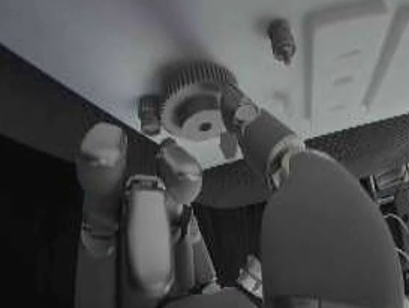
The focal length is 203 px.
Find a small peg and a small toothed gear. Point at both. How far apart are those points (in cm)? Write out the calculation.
Small peg: at (282, 39), depth ≈ 9.7 cm
Small toothed gear: at (197, 98), depth ≈ 13.1 cm
Difference in the image plane ≈ 5.2 cm
Depth difference = 13.1 - 9.7 = 3.4 cm
Distance = √(difference in the image plane² + depth difference²) = √(5.2² + 3.4²) = 6.2 cm
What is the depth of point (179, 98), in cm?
12.8
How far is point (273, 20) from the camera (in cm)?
10.0
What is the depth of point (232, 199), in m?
0.566
